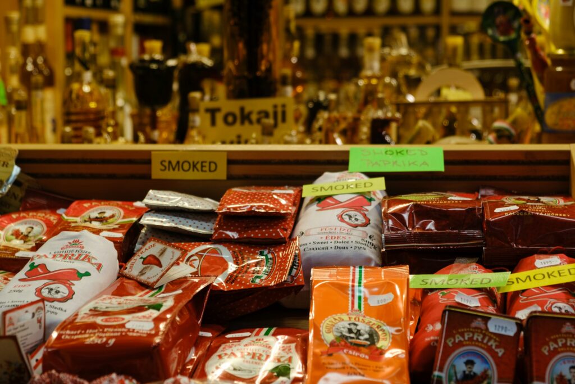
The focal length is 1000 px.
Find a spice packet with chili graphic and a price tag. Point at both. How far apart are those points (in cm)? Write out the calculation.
Spice packet with chili graphic: at (338, 231), depth ≈ 119.0 cm
Price tag: at (459, 281), depth ≈ 110.5 cm
Offset in the image plane ≈ 14.0 cm
Depth offset = 119.0 - 110.5 = 8.5 cm
Distance = √(offset in the image plane² + depth offset²) = √(14.0² + 8.5²) = 16.4 cm
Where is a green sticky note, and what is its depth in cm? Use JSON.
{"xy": [396, 159], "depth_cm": 131.0}
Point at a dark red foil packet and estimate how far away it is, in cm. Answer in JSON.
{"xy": [432, 221], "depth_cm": 118.8}
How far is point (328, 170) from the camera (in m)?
1.338
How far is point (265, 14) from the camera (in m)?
1.555
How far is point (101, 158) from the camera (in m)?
1.372
